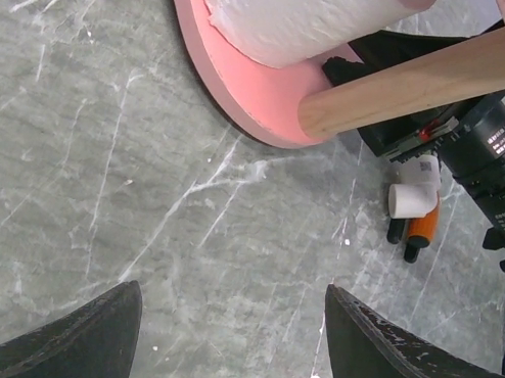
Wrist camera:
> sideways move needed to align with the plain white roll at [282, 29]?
Estimate: 2.4cm right.
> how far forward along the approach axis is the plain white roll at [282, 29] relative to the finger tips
Approx. 18.4cm.
